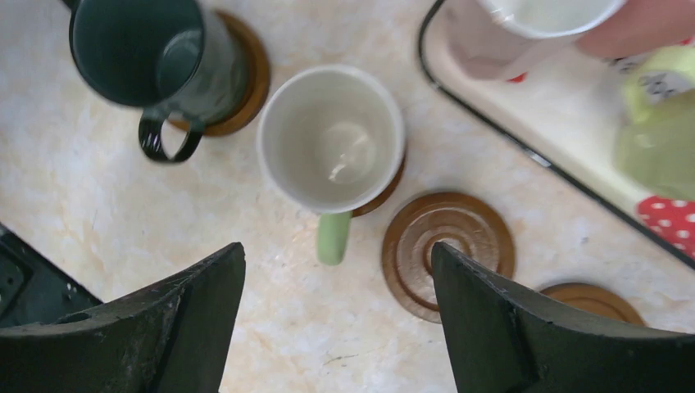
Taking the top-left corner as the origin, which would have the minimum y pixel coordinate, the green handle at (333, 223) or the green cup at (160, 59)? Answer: the green cup
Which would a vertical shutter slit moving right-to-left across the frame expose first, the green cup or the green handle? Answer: the green handle
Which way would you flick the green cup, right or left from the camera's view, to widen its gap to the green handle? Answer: left
